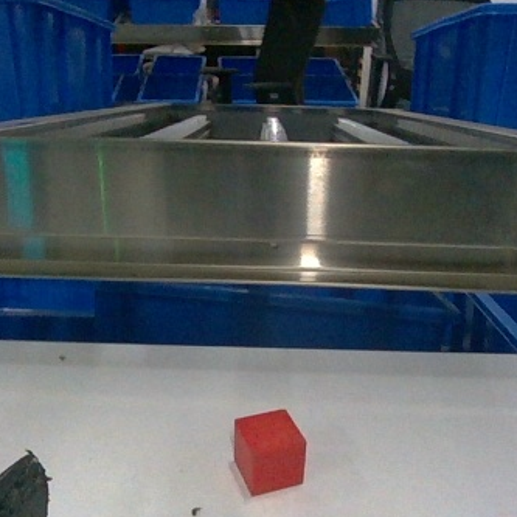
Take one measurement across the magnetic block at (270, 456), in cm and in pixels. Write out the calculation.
Physical span ≈ 4.7 cm
Opposite edges: (260, 413), (279, 489)
Apparent span = √((279 − 260)² + (489 − 413)²) = 78 px
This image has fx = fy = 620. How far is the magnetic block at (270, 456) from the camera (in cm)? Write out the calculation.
Distance from the camera = focal length × physical span ÷ apparent span = 620 × 4.7 ÷ 78 = 37.4 cm
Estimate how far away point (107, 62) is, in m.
1.171
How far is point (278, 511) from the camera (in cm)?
36.7
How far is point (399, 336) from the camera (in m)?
0.820
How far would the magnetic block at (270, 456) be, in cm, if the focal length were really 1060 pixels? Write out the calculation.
Distance from the camera = focal length × physical span ÷ apparent span = 1060 × 4.7 ÷ 78 = 63.9 cm
